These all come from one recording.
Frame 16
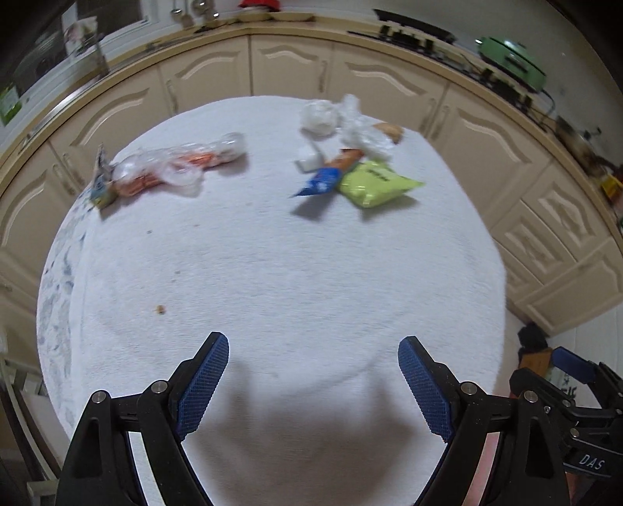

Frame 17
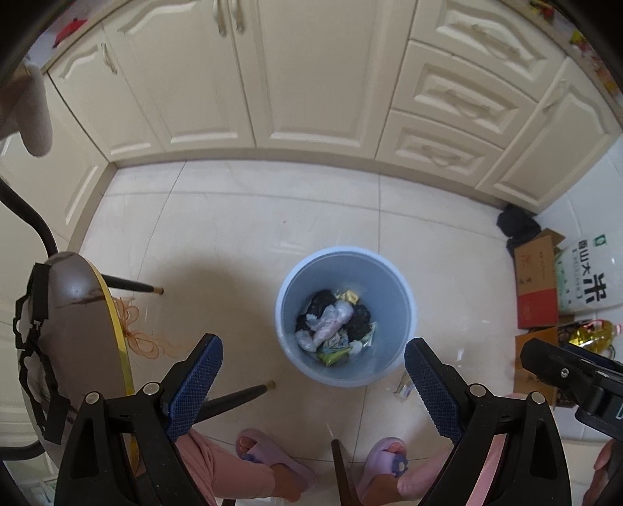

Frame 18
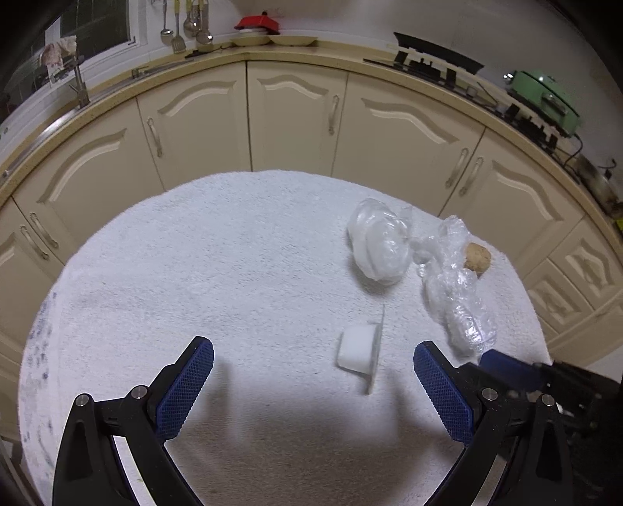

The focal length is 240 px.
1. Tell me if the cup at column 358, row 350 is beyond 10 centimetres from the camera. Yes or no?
Yes.
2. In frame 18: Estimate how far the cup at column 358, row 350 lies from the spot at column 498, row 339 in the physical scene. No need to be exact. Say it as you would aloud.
Thirteen centimetres.
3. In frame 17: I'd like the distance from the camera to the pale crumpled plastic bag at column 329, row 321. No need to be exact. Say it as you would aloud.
Fifty-five centimetres.
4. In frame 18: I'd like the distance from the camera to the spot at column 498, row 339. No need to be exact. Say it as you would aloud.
Sixteen centimetres.
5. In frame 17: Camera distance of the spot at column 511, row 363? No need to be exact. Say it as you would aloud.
Fifty-nine centimetres.
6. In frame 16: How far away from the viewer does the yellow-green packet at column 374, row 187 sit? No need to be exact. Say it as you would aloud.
Twenty-five centimetres.
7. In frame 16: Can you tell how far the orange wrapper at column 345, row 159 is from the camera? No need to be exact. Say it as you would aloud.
Twenty-seven centimetres.
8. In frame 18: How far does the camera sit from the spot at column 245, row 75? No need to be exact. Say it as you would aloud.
Sixty-four centimetres.
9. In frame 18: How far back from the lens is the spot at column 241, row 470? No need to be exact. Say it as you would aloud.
Eleven centimetres.
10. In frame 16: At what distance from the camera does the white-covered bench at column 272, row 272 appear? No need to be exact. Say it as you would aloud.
Twenty-two centimetres.
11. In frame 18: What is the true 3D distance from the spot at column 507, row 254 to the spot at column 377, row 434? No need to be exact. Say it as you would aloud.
Seventy-six centimetres.
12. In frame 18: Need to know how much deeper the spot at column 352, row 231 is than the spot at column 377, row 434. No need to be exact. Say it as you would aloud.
Five centimetres.
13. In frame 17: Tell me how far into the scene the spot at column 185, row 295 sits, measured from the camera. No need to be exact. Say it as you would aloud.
Sixty-five centimetres.
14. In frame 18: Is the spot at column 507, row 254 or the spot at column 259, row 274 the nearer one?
The spot at column 259, row 274.
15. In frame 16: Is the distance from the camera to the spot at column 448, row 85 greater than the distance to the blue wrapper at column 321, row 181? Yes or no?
Yes.
